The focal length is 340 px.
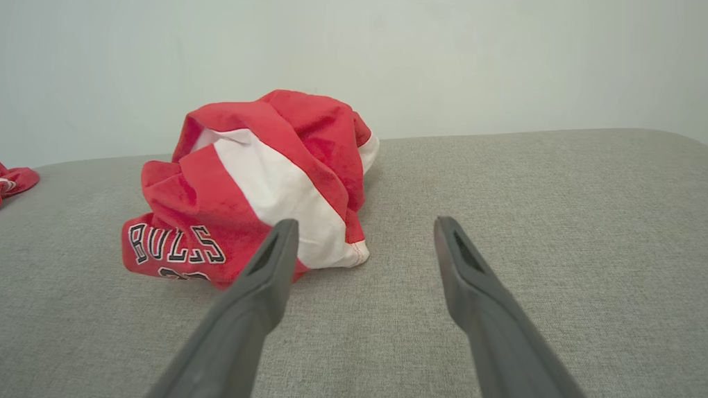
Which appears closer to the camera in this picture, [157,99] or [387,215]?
[387,215]

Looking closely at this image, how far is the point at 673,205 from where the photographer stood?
0.824ft

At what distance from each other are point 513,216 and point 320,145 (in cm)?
16.1

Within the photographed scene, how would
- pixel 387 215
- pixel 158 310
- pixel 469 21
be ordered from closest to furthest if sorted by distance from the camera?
1. pixel 158 310
2. pixel 387 215
3. pixel 469 21

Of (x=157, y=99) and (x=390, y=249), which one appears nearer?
(x=390, y=249)

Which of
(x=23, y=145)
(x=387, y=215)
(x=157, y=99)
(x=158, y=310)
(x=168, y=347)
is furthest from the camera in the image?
(x=23, y=145)

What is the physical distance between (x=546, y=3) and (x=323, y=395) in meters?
0.603

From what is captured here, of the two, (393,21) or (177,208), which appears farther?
(393,21)

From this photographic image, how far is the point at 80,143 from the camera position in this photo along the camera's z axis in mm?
761

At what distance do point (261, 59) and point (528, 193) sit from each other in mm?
510

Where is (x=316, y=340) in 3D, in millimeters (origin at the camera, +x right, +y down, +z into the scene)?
(-22, 83, 197)

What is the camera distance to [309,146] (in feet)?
0.806

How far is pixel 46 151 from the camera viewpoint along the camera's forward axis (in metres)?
0.786

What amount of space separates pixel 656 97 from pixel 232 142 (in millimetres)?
675

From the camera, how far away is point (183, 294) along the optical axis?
24.2 cm

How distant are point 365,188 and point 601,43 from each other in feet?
1.585

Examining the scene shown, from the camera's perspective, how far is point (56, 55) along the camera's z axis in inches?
26.38

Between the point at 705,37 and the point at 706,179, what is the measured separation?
37.5cm

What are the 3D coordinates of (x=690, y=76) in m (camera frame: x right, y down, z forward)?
(0.551, -0.203, 0.504)

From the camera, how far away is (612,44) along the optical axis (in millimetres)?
508

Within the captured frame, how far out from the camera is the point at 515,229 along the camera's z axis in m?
0.247

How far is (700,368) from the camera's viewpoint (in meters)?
0.146

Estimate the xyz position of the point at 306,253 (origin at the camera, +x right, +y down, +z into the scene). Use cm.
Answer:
(-2.8, 3.3, 20.5)
